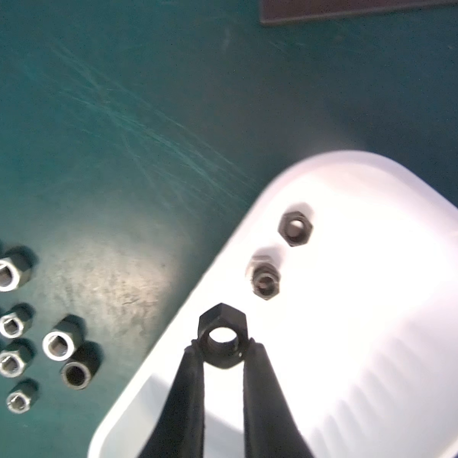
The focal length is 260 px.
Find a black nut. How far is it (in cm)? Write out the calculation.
Position in the image: (222, 353)
Edge pixels: (198, 339), (248, 332)
Size in the image = √((248 - 198)² + (339 - 332)²) = 50 px
Physical size ≈ 1.8 cm
Distance = focal length × physical size / size in the image = 260 × 1.8 / 50 = 9.4 cm
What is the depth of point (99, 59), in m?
0.17
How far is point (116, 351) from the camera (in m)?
0.21
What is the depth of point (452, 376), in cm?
16.1
